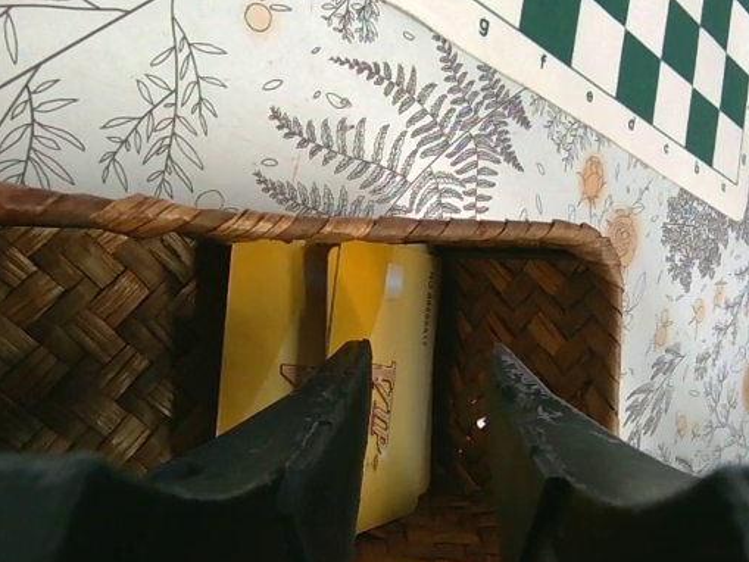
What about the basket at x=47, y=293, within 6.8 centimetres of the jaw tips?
No
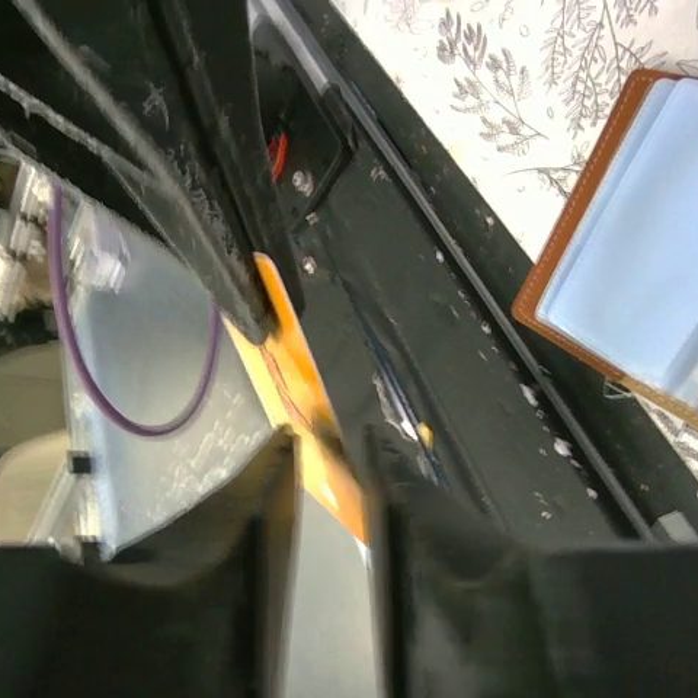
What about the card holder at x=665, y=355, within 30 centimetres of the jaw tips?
Yes
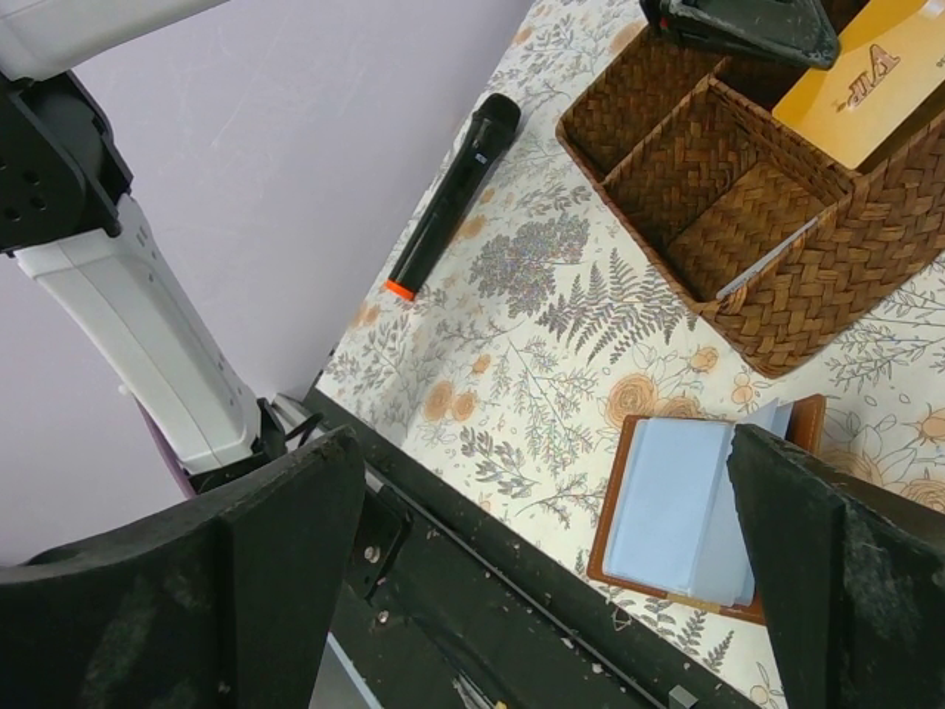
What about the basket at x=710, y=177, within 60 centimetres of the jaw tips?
Yes
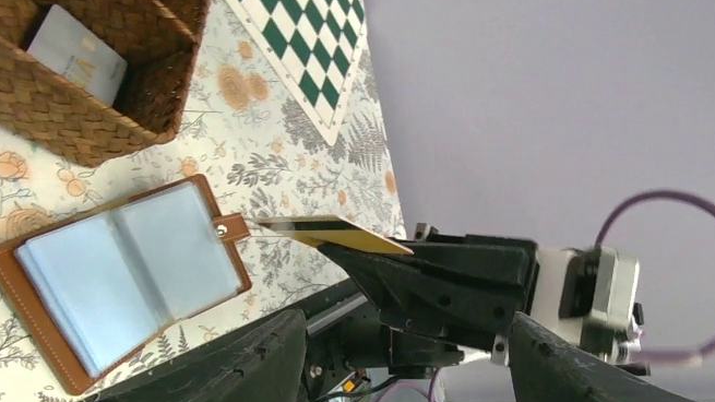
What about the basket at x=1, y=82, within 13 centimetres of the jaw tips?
No
